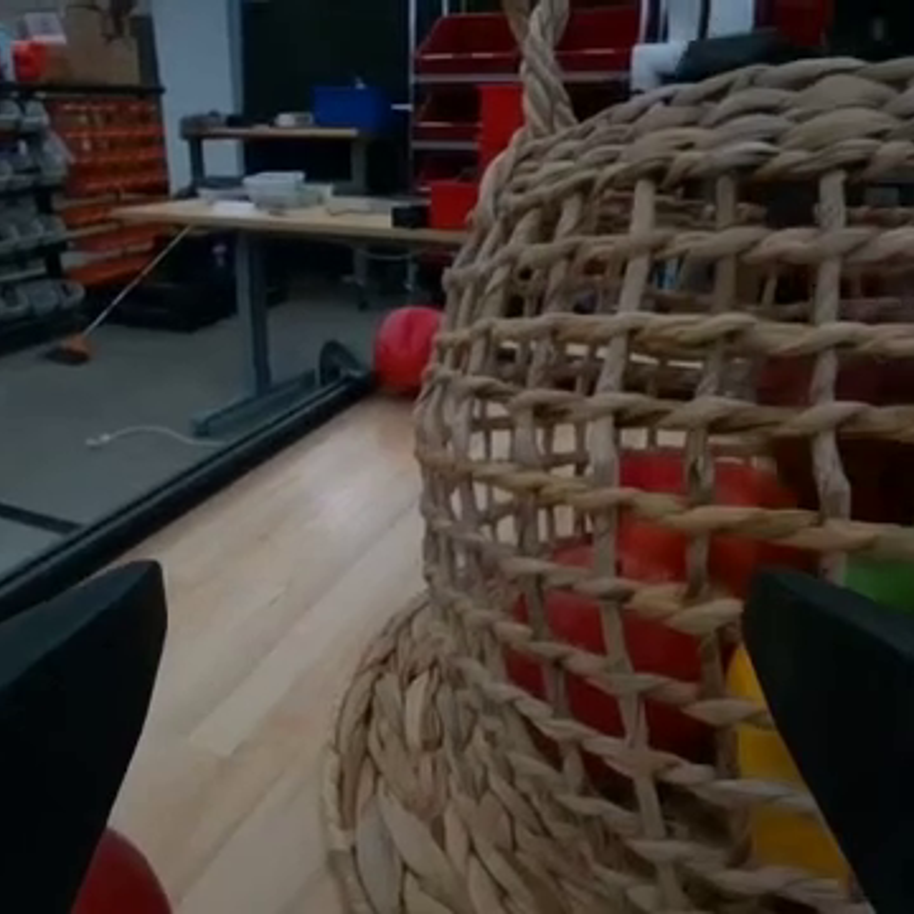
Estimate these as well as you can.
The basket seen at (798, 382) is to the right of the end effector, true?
yes
